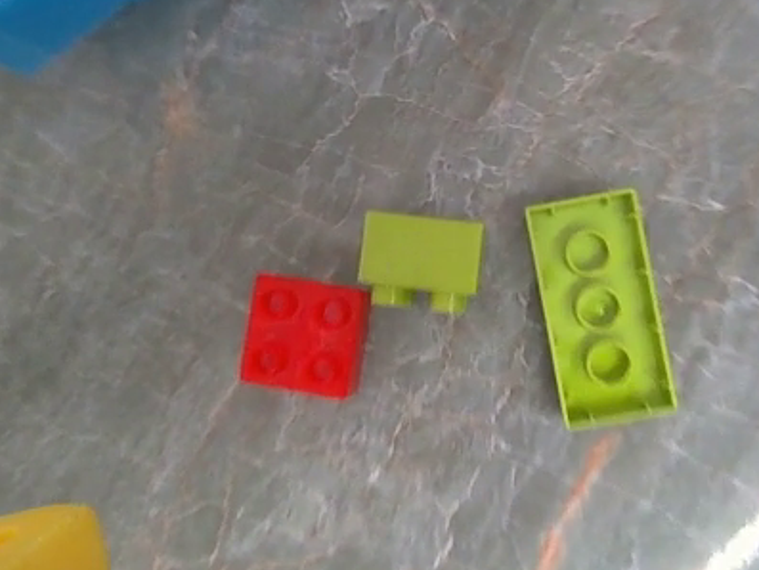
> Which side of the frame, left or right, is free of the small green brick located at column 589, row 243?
Left.
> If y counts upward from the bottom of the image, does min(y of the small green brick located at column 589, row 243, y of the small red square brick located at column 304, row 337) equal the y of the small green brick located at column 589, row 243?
No.
